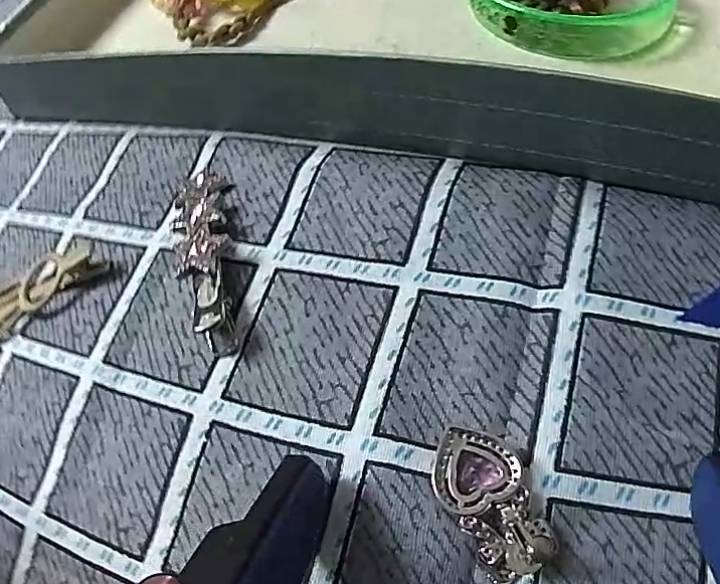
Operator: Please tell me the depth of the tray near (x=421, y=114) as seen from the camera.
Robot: 15.7 cm
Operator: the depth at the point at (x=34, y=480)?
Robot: 14.5 cm
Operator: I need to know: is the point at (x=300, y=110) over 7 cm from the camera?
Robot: Yes
